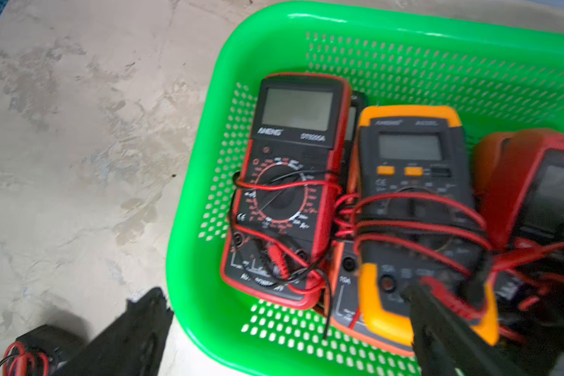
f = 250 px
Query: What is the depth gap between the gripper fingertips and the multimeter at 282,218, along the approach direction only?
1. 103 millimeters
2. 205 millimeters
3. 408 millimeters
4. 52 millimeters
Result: 1
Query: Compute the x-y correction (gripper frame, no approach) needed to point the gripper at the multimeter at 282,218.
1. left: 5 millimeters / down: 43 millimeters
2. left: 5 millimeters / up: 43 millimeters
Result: 1
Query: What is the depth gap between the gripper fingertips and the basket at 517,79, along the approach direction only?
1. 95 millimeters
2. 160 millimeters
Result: 2
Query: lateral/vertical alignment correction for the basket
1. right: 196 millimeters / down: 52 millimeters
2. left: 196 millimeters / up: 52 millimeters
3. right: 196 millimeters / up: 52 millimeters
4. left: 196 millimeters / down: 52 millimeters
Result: 3
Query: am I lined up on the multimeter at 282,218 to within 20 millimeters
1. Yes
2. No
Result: 2
